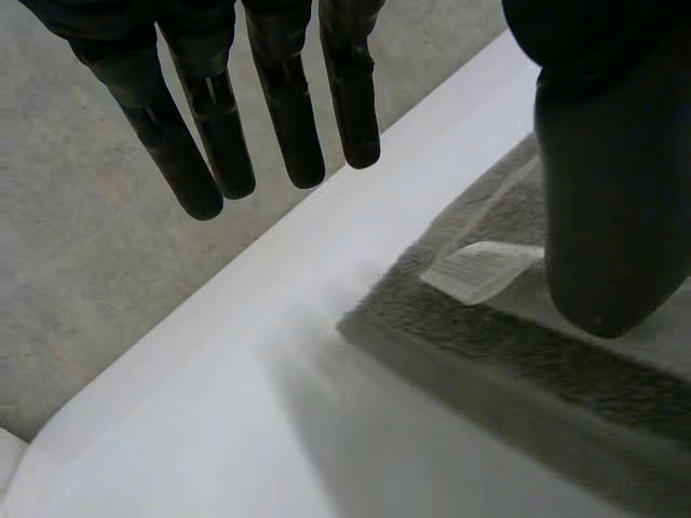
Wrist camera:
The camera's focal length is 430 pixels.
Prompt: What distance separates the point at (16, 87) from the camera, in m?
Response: 0.40

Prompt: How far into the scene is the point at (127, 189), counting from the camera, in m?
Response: 0.46

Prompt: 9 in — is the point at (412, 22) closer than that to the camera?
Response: no

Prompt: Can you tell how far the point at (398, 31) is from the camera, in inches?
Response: 21

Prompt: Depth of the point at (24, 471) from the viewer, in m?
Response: 0.40

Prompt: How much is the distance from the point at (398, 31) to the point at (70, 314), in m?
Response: 0.52

